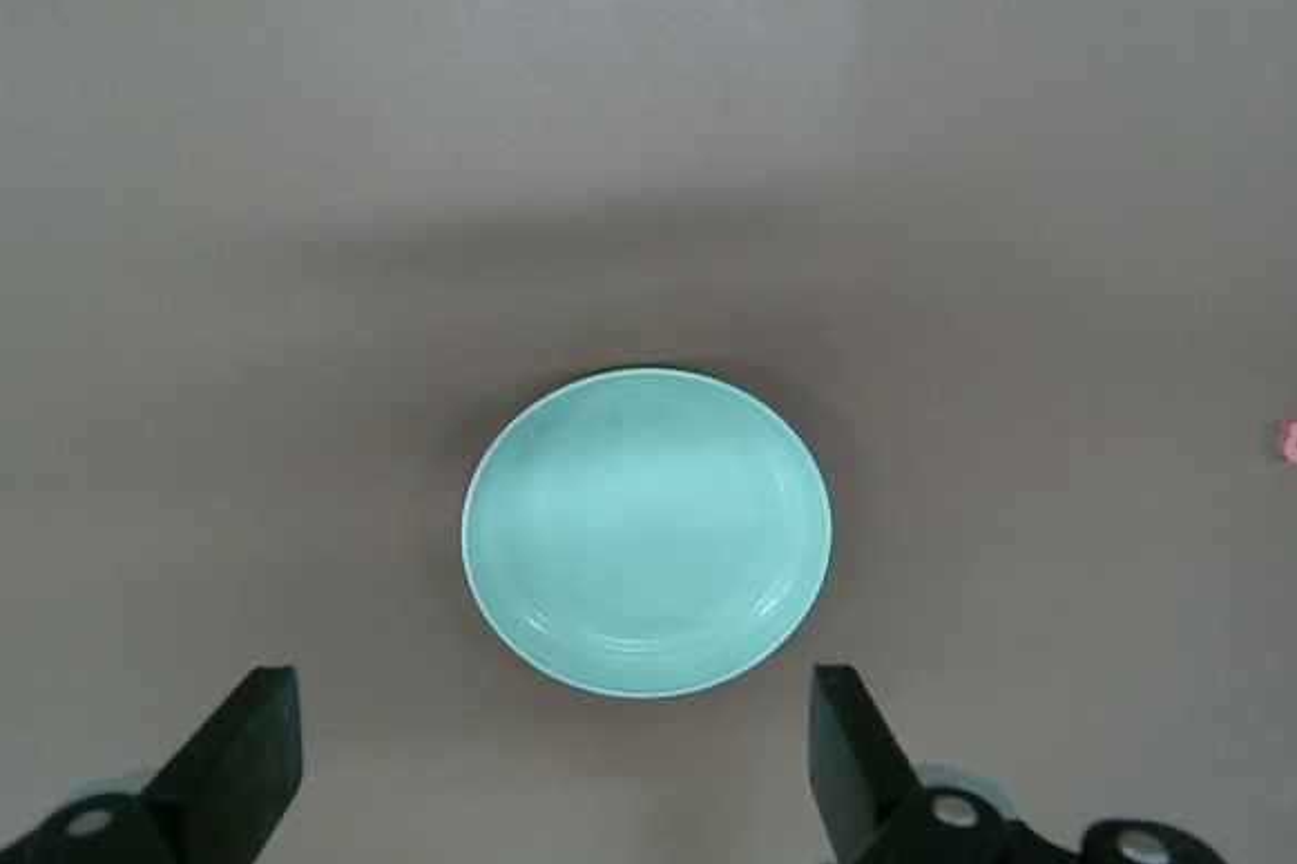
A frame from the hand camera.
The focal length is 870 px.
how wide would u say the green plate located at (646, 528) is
19.7 cm.
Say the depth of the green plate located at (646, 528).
48.3 cm.
